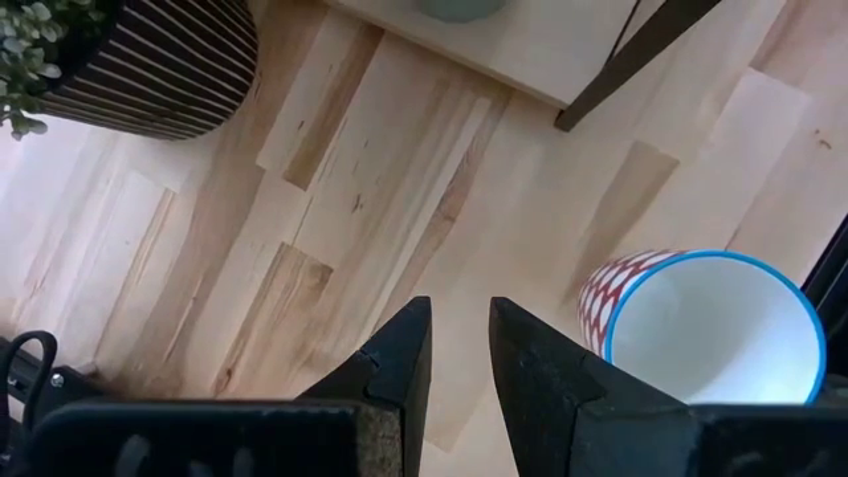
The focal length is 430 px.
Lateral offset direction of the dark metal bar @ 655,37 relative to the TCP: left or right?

The dark metal bar @ 655,37 lies to the gripper's right.

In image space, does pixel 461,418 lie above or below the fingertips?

In the frame, pixel 461,418 is below the fingertips.

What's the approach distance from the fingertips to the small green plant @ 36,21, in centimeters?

Only counting the approach direction, the small green plant @ 36,21 is forward of the fingertip plane by 7.9 cm.

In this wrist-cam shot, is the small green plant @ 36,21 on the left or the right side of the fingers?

Horizontally, the small green plant @ 36,21 is offset from the gripper to the left.

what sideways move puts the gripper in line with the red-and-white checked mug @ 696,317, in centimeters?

The left/right gap between the gripper fingers and the red-and-white checked mug @ 696,317 measures 12.9 cm to the right.

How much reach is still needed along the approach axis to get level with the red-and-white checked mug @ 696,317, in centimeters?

Depth-wise, along the approach, the red-and-white checked mug @ 696,317 lies in front of the fingers by 9.9 cm.

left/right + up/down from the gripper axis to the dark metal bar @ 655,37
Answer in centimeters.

The alignment correction needed for the dark metal bar @ 655,37 in the gripper's frame is 6.2 cm to the right and 7.0 cm up.

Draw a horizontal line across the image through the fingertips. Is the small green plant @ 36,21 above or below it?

In the image, the small green plant @ 36,21 is above the fingertips.

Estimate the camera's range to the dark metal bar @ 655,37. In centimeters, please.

The dark metal bar @ 655,37 sits 13.5 cm from the camera.

